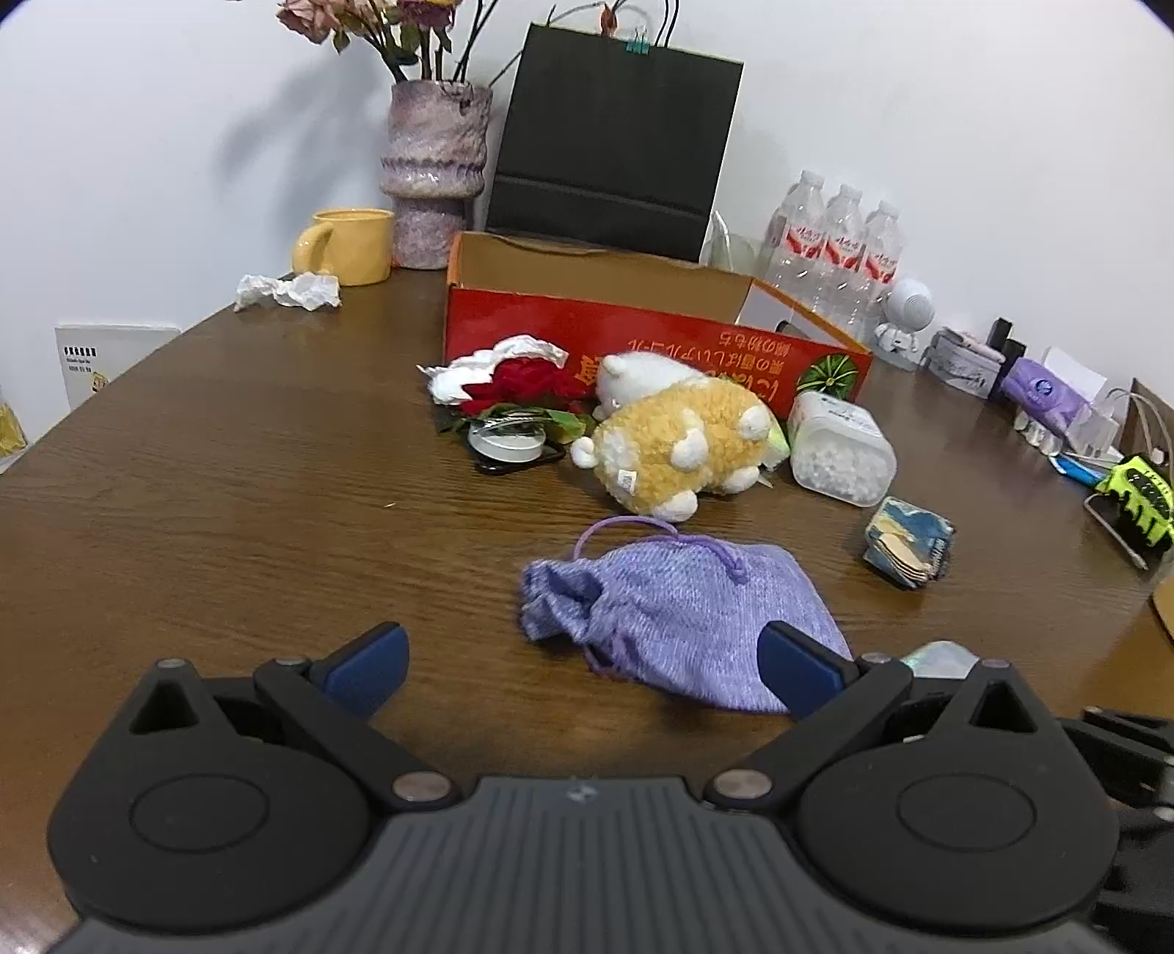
With the purple drawstring pouch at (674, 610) as reference, camera depth of the red cardboard box at (596, 303): farther.
For the purple drawstring pouch at (674, 610) to end up where the yellow plush toy at (679, 442) is, the camera-frame move is 1.1 cm right, 6.6 cm up and 5.7 cm forward.
In image terms, the vertical direction the purple drawstring pouch must move to reach the red cardboard box at (596, 303) is up.
